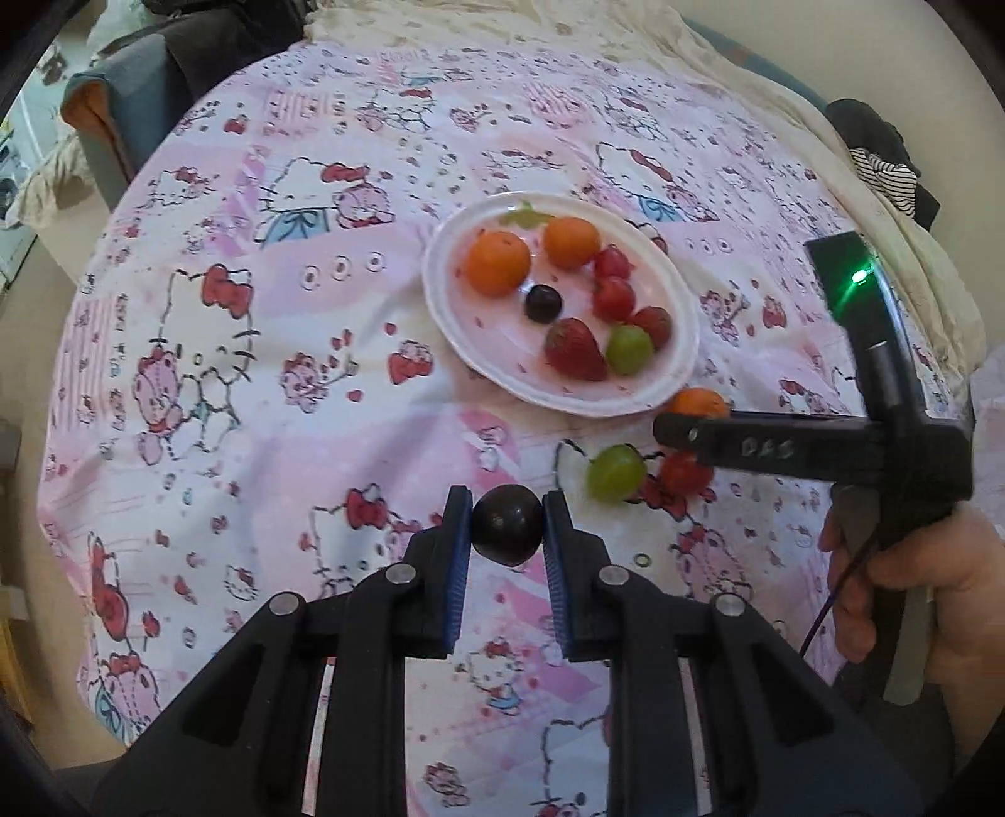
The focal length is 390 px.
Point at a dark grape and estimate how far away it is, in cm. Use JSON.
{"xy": [506, 523], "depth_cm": 10.6}
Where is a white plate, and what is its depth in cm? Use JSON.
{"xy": [682, 352], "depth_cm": 24.9}
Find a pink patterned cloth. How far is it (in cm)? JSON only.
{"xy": [252, 440], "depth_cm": 17.1}
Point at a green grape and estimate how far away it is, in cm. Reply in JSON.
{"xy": [616, 472], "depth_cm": 19.8}
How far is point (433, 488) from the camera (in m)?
0.191
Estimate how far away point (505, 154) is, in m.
0.332
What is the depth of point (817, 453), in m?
0.104
